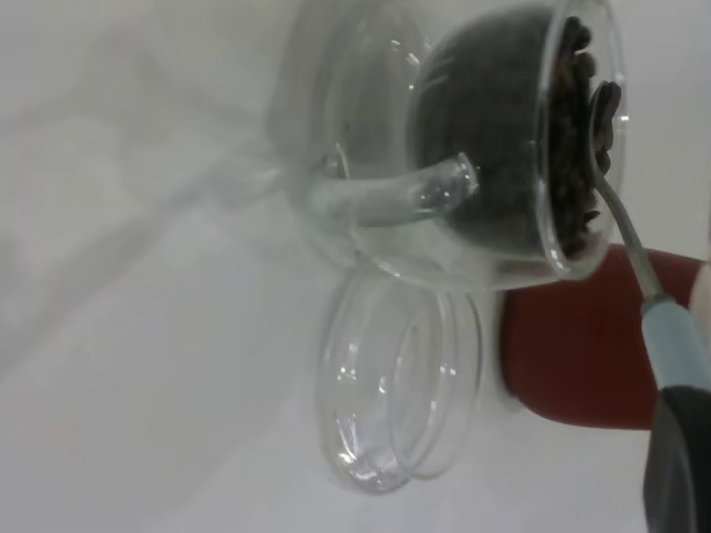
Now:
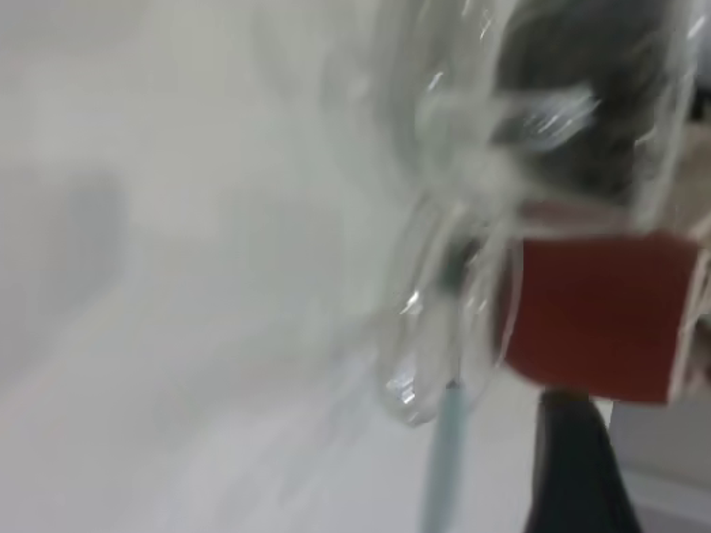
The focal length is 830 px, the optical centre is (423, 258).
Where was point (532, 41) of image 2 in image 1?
[430, 109]
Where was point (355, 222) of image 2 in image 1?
[294, 298]
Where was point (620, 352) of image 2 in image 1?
[620, 387]
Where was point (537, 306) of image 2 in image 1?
[533, 347]
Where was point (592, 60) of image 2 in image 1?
[481, 123]
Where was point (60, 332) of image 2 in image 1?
out of view
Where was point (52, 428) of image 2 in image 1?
out of view
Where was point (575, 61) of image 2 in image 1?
[467, 126]
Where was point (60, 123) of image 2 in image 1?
out of view
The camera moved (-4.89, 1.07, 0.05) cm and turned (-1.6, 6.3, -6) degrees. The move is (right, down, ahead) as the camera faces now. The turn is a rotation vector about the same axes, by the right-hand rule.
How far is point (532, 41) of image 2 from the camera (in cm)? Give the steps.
In image 1: (430, 109)
Lens distortion: small
With the camera's turn undone = (430, 109) rotated by (1.6, -6.3, 6) degrees = (355, 81)
Parallax in x = 355 - 532 = -177 px
Pixels from centre = 355 - 423 = -68 px
Depth = (focal length × move right - pixels from centre × move ahead) / parallax = (830 × (-4.89) - (-68) × 0.05) / (-177) = (-4058.7 - (-3.4)) / (-177) = -4055.3 / (-177) = 22.9 cm
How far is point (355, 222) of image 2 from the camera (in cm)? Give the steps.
In image 1: (294, 298)
Lens distortion: small
With the camera's turn undone = (294, 298) rotated by (1.6, -6.3, 6) degrees = (196, 257)
Parallax in x = 196 - 355 = -159 px
Pixels from centre = 196 - 423 = -227 px
Depth = (focal length × move right - pixels from centre × move ahead) / parallax = (830 × (-4.89) - (-227) × 0.05) / (-159) = (-4058.7 - (-11.35)) / (-159) = -4047.35 / (-159) = 25.5 cm
